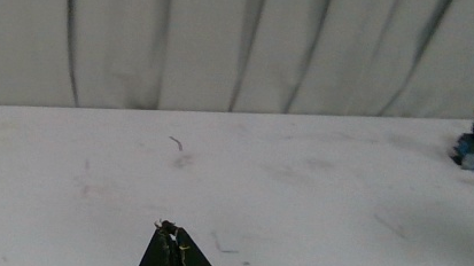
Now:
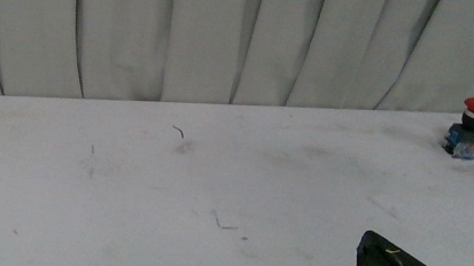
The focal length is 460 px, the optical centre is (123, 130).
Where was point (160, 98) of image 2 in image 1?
[156, 106]
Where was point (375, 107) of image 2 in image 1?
[381, 113]
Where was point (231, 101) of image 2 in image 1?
[231, 109]
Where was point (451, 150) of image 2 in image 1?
[460, 161]
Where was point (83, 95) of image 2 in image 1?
[77, 104]
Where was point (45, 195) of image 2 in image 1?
[36, 216]
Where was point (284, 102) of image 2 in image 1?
[286, 109]
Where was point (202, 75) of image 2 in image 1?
[201, 82]
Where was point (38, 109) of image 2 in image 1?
[30, 120]
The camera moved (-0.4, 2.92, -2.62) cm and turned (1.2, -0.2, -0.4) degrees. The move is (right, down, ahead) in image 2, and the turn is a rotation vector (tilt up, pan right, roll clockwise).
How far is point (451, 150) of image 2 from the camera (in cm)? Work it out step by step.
Same point in image 1: (460, 161)
Lens distortion: too large to triangulate
Depth by eye ~ 61.4 cm
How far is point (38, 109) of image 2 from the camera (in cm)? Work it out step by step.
Same point in image 1: (30, 120)
Lens distortion: small
Corrected for the turn = (30, 120) rotated by (-1.2, 0.2, 0.4) degrees = (32, 129)
Parallax in y = 129 - 109 = 20 px
Pixels from centre = 129 - 130 = -1 px
Depth = (focal length * move down - pixels from centre * move ahead) / parallax = (460 * 2.92 - (-1) * (-2.62)) / 20 = (1343.2 - 2.62) / 20 = 1340.58 / 20 = 67.0 cm
